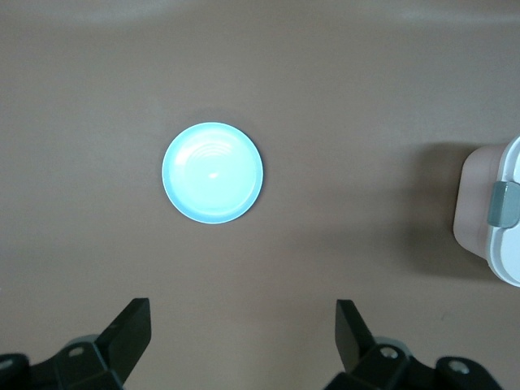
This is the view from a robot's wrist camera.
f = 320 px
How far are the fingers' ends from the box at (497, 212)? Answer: 44.2 cm
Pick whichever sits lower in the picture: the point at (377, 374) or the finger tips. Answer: the point at (377, 374)
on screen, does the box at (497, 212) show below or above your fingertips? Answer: above
